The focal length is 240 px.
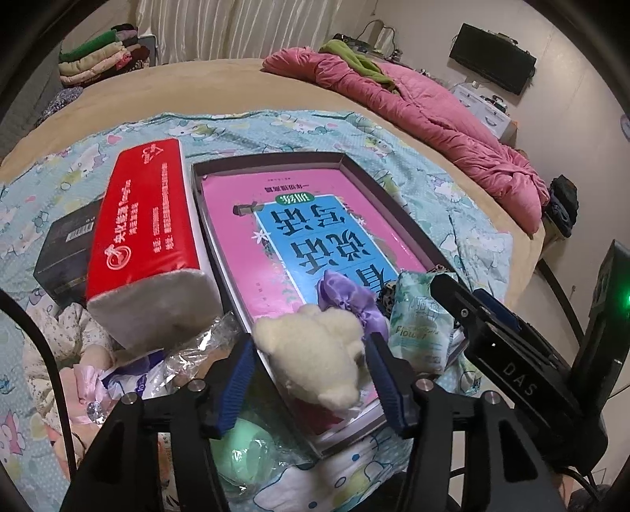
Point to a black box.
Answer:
(66, 252)

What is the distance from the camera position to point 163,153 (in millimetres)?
162

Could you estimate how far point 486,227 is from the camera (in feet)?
1.26

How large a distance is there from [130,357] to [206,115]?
47.9 centimetres

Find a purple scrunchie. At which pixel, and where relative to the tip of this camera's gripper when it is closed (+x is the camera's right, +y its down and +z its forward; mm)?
(347, 295), offset (21, -22, 17)

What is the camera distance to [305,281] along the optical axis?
0.21 meters

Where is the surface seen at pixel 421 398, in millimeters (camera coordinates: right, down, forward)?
(36, 41, 67)

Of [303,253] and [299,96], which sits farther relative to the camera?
[299,96]

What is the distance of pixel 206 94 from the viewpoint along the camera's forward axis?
0.49 meters

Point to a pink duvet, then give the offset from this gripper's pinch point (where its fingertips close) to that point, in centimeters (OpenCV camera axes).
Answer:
[414, 106], offset (37.2, -65.7, 54.0)

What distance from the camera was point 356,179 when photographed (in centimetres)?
32.9

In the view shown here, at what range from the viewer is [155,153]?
0.16 m

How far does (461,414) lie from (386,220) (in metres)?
0.28

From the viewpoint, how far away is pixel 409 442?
15.8cm

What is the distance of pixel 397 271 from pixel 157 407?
0.818 feet

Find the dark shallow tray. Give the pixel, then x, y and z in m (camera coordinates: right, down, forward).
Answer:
[272, 159], at (-0.053, -0.153, 0.289)

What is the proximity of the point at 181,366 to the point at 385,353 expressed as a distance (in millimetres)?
112

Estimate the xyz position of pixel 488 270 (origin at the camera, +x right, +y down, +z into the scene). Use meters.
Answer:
(0.276, -0.008, 0.306)

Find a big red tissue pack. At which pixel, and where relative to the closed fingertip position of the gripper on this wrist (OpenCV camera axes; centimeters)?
(145, 220), offset (-9.8, -6.7, -1.6)

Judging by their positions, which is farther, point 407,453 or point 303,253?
point 303,253

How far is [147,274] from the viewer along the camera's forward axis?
0.10m

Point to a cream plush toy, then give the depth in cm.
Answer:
[315, 354], 10.9 cm

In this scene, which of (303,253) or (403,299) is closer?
(403,299)
